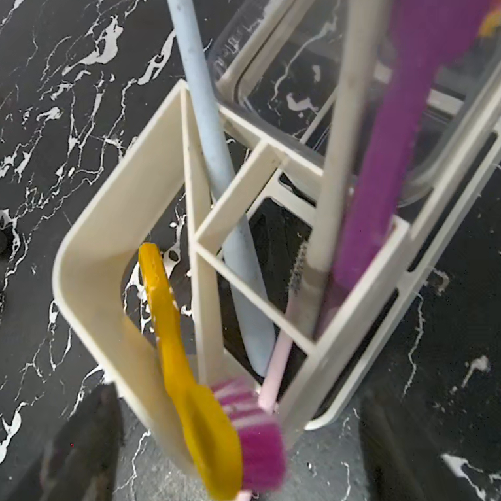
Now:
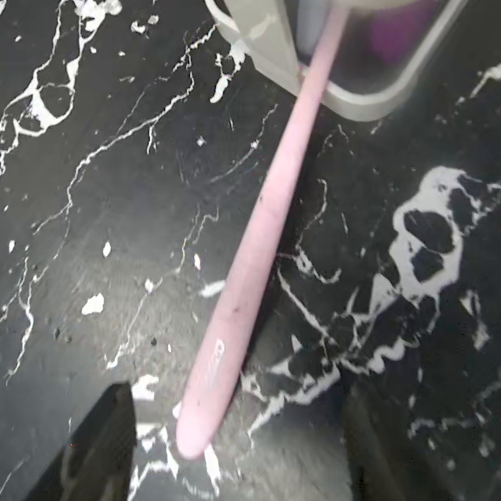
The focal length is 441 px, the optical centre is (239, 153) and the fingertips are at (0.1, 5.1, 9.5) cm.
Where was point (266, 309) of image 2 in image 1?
out of view
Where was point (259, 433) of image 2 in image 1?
out of view
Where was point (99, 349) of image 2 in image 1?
out of view
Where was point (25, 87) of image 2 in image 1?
[98, 362]
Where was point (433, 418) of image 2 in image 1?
out of view
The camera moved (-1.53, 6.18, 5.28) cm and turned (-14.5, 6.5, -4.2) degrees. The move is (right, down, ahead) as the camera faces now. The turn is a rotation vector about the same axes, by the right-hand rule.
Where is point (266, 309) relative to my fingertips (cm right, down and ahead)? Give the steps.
Same point in image 1: out of view, so can't triangulate
Depth by eye ≈ 15.1 cm
Right of the camera ≈ 0.9 cm
Down from the camera ≈ 5.0 cm
Offset = (right, down, depth) - fingertips = (0.9, 5.0, 15.1) - (0.1, 5.1, 9.5) = (0.8, -0.1, 5.6) cm
Is that point where the fingertips would close? no
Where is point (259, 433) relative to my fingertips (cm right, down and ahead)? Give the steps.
Same point in image 1: out of view, so can't triangulate
Depth by eye ≈ 14.6 cm
Right of the camera ≈ 0.7 cm
Down from the camera ≈ 8.7 cm
Offset = (right, down, depth) - fingertips = (0.7, 8.7, 14.6) - (0.1, 5.1, 9.5) = (0.6, 3.6, 5.1) cm
Is that point where the fingertips would close? no
